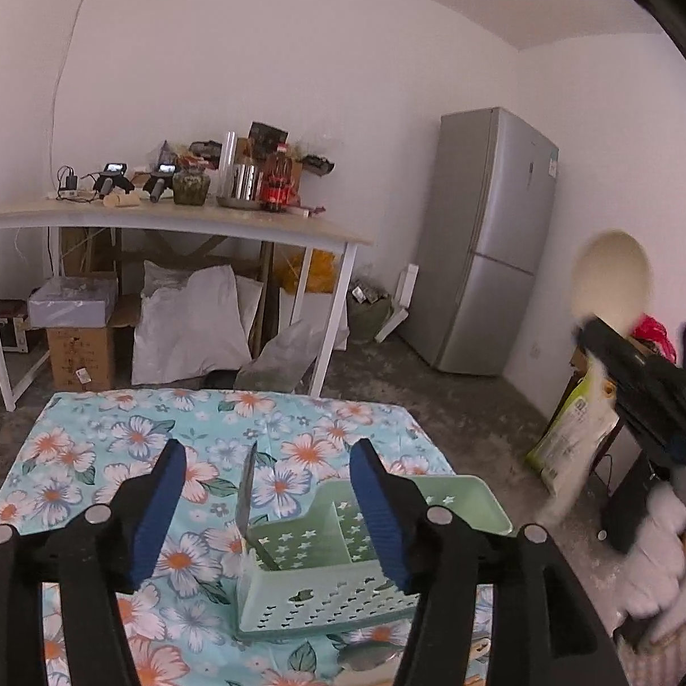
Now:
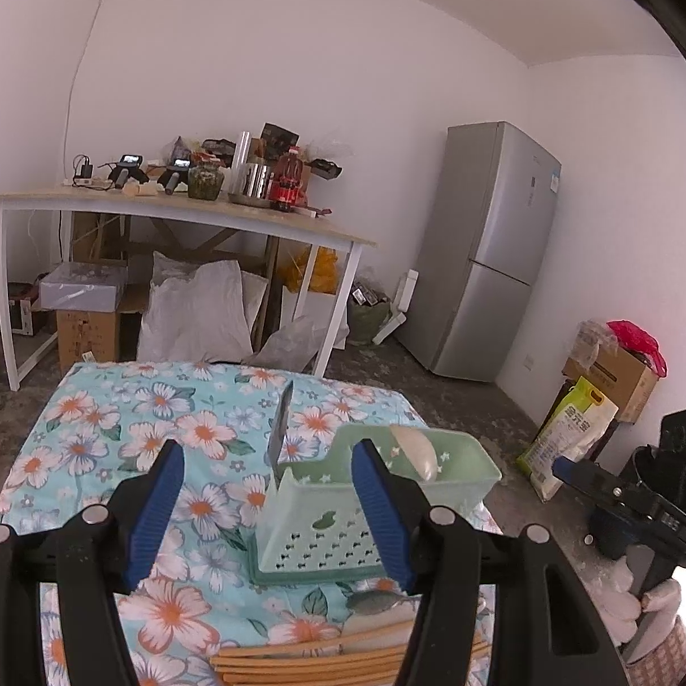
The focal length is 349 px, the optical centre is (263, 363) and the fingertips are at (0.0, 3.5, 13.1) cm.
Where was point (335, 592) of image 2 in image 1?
[325, 646]
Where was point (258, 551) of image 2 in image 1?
[239, 609]
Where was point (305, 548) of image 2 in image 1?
[290, 607]
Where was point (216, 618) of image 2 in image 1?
[193, 681]
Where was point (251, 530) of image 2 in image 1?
[233, 581]
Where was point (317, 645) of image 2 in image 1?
out of view
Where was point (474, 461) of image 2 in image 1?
[480, 503]
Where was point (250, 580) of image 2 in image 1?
[232, 636]
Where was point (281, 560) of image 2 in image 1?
[263, 618]
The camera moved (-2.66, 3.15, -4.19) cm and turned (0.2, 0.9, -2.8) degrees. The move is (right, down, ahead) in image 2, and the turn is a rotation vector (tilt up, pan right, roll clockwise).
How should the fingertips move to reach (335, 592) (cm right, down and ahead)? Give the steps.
Same point in image 1: (325, 646)
Lens distortion: too large to triangulate
Estimated depth: about 24.9 cm
Right of the camera: about 6.2 cm
Down from the camera: about 19.7 cm
From the fingertips = (right, down, depth) - fingertips = (6.2, 19.7, 24.9) - (0.0, 3.5, 13.1) = (6.2, 16.2, 11.8) cm
Between the fingers? no
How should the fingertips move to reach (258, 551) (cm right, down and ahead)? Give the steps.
Same point in image 1: (239, 609)
Lens distortion: too large to triangulate
Estimated depth: about 25.2 cm
Right of the camera: about -0.4 cm
Down from the camera: about 15.2 cm
From the fingertips = (right, down, depth) - fingertips = (-0.4, 15.2, 25.2) - (0.0, 3.5, 13.1) = (-0.4, 11.7, 12.1) cm
Between the fingers? no
